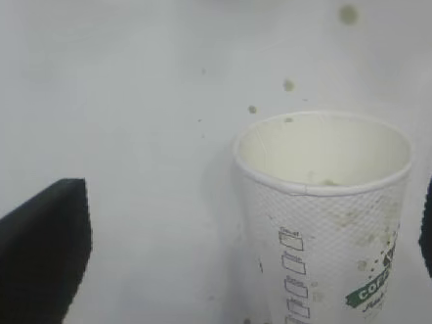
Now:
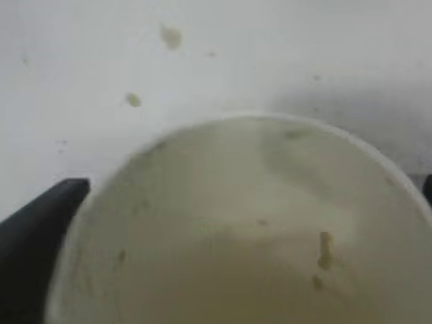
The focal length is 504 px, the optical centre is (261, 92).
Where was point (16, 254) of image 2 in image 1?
on the gripper
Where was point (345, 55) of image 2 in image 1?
[375, 121]
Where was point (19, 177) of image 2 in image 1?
[168, 133]
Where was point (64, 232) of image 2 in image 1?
on the gripper
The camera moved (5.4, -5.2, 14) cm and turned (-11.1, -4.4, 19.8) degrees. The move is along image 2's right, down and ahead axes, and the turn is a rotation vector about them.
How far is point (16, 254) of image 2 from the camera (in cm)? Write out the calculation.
Match in image 1: it moves with the camera, so can't triangulate
Depth by eye ≈ 9.3 cm
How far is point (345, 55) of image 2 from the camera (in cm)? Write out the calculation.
Match in image 1: (375, 121)
Lens distortion: small
Corrected for the turn = (375, 121) rotated by (11.1, 4.4, -19.8) degrees = (404, -25)
Disparity in y = -25 − 55 = -80 px
Pixels from centre = -25 − 92 = -117 px
Depth = (focal length × move down − pixels from centre × move ahead) ÷ disparity = (504 × (-5.2) − (-117) × 14) ÷ (-80) = (-2620.8 − (-1638)) ÷ (-80) = -982.8 ÷ (-80) = 12.3 cm
